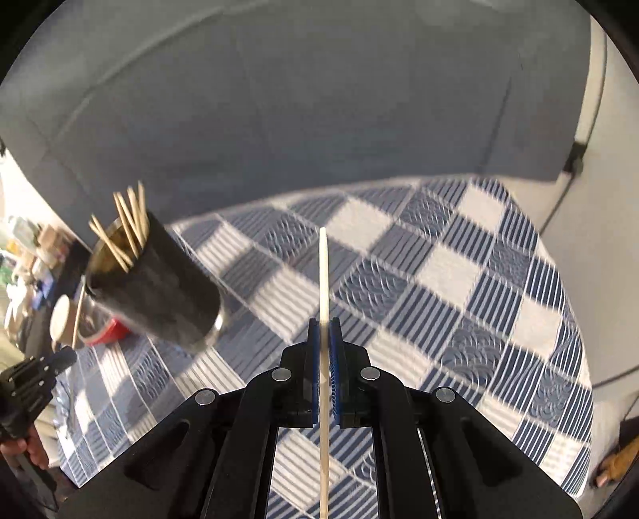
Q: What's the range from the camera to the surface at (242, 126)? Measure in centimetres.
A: 27.8 centimetres
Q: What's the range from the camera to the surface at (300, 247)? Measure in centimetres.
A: 34.3 centimetres
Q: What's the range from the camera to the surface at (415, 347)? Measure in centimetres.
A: 24.5 centimetres
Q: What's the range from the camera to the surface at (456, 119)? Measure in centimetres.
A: 26.8 centimetres
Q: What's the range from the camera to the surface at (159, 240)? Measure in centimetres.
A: 19.1 centimetres
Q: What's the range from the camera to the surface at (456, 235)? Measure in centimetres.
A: 31.2 centimetres
